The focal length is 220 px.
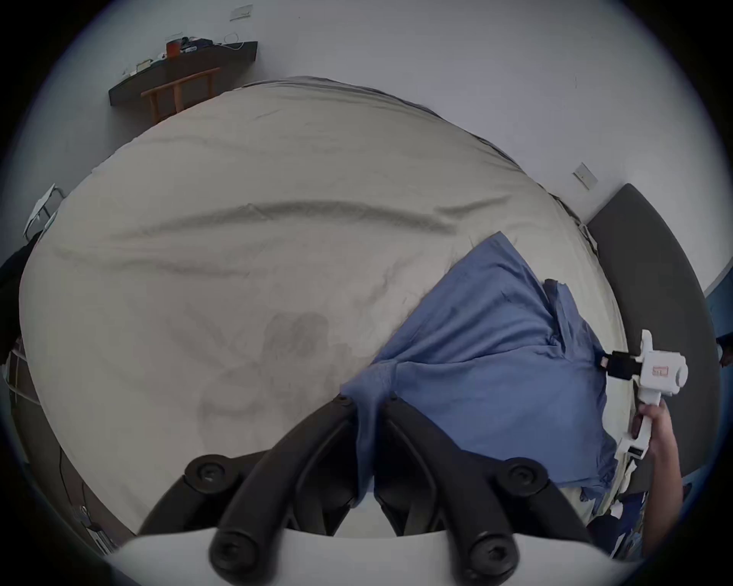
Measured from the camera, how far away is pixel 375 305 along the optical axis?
8.52 inches

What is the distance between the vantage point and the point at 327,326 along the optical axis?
0.630 feet

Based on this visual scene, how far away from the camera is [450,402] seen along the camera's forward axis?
0.176 m

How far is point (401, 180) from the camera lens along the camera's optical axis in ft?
1.129

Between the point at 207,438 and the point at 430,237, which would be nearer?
the point at 207,438

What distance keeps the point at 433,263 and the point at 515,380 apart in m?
0.179

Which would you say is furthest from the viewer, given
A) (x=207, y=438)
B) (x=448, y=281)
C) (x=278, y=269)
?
(x=448, y=281)

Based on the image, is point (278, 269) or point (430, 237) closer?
point (278, 269)

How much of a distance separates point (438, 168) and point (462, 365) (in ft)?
1.401

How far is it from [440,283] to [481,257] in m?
0.101

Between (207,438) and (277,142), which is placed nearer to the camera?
(207,438)

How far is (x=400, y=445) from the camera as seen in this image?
6.4 cm

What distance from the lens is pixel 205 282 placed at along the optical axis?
174 millimetres

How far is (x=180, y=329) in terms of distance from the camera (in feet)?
0.484

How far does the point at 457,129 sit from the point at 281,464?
3.883ft

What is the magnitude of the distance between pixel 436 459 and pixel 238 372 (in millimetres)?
161

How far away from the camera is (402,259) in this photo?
25.6cm

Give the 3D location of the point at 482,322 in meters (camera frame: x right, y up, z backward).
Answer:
(0.135, -0.033, -0.229)

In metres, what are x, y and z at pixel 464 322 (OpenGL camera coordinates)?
(0.106, -0.032, -0.219)

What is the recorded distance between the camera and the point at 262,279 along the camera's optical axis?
0.635 ft

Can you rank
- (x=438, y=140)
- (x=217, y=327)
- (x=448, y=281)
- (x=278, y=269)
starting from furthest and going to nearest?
1. (x=438, y=140)
2. (x=448, y=281)
3. (x=278, y=269)
4. (x=217, y=327)

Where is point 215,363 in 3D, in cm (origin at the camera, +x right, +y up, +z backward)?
(-12.6, -5.8, -14.7)

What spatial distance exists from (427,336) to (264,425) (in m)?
0.165
